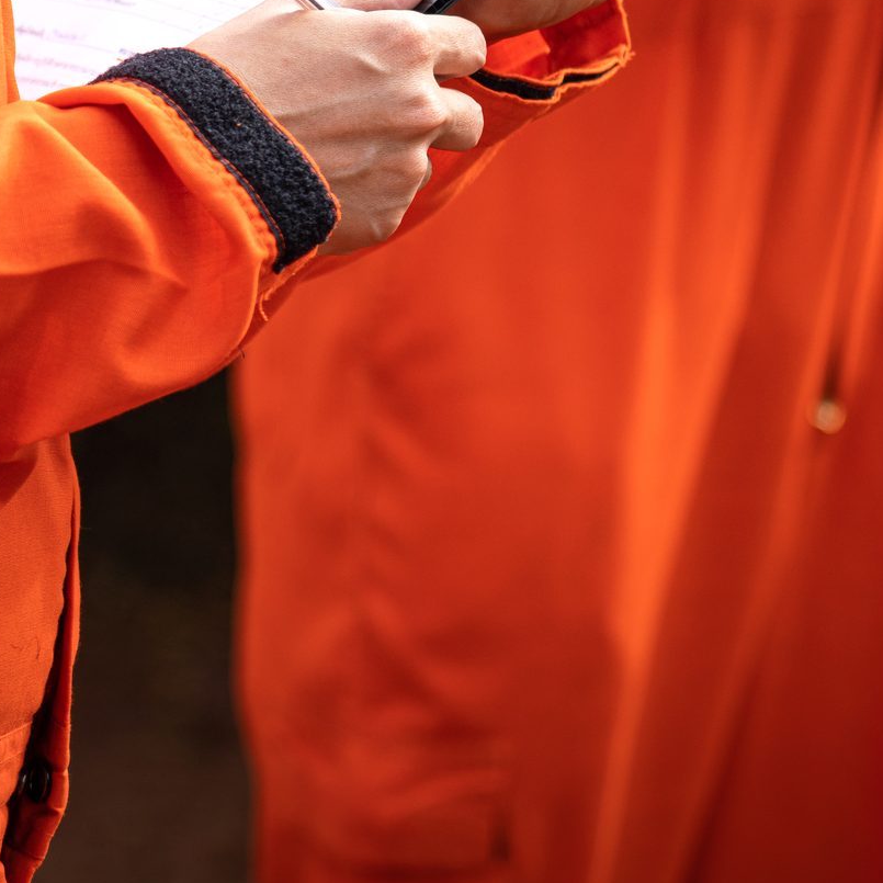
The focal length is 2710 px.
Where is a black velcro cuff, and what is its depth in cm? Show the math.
Location: (240, 143)
Opposite edges: (153, 49), (326, 240)
Size in the image = √((326 - 153)² + (240 - 49)²) = 258 px
Actual size ≈ 9.5 cm
Depth = focal length · actual size / size in the image = 2710 · 9.5 / 258 = 99.8 cm
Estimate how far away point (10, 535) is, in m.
1.073
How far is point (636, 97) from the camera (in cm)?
159.6
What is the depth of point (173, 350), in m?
1.005
